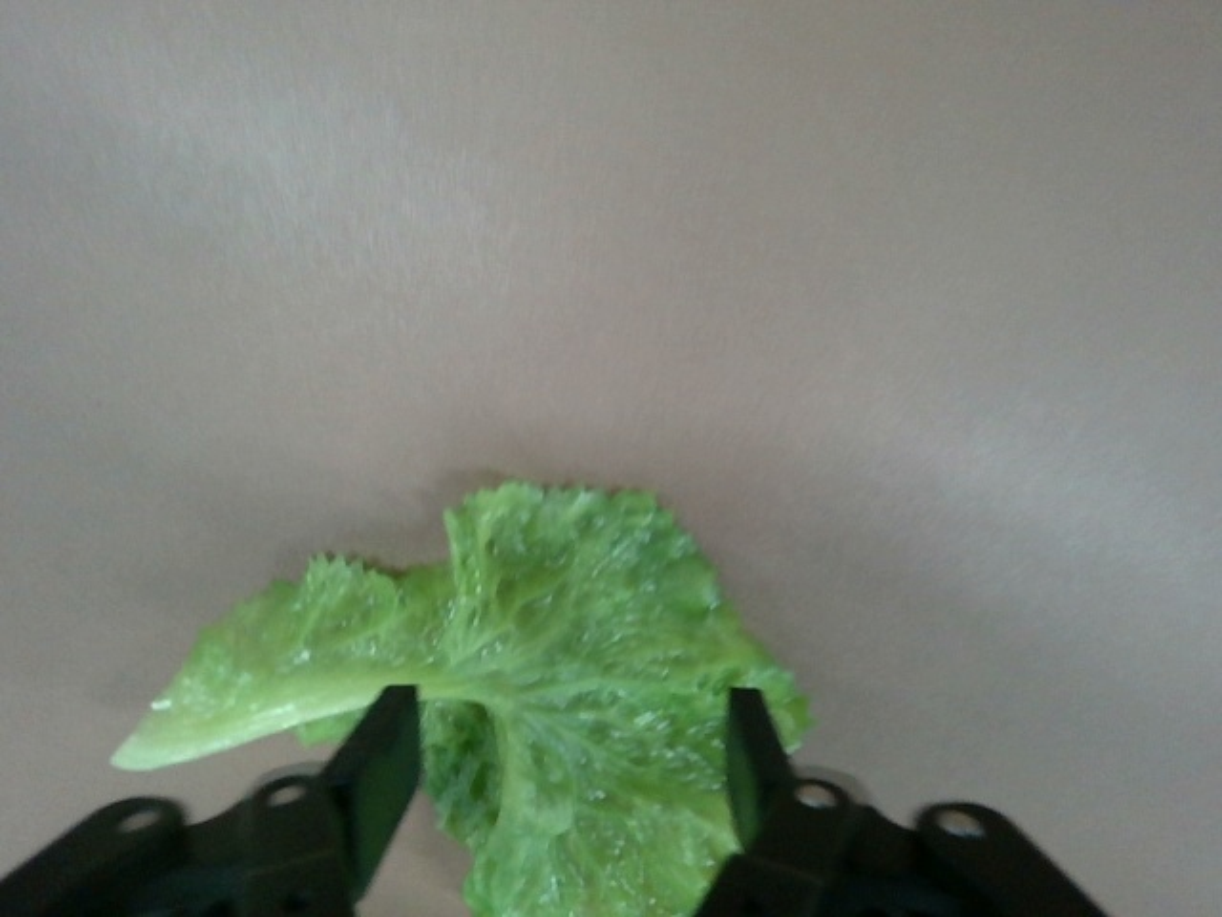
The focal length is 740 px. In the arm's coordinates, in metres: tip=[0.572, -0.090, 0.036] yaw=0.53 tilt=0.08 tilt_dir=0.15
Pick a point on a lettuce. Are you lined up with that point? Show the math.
Lettuce: pixel (575, 648)
Going straight down, the gripper lands at: (569, 694)
Gap right in the picture ≈ 0.002 m
Gap up in the picture ≈ 0.012 m
Picture right, in the arm's axes = (cos(yaw), sin(yaw)) = (cos(0.53), sin(0.53)) = (0.863, 0.506)
Picture up, in the arm's axes = (-sin(yaw), cos(yaw)) = (-0.506, 0.863)
Move = gap right * picture right + gap up * picture up = 0.002 * (0.863, 0.506) + 0.012 * (-0.506, 0.863) = (-0.004, 0.011) m
Target = tip + move = (0.572, -0.090) + (-0.004, 0.011) = (0.568, -0.079) m
Length of the move = sqrt((-0.004)^2 + 0.011^2) = 0.012 m
Lined up (within 0.02 m)? 0.012 < 0.02, so yes
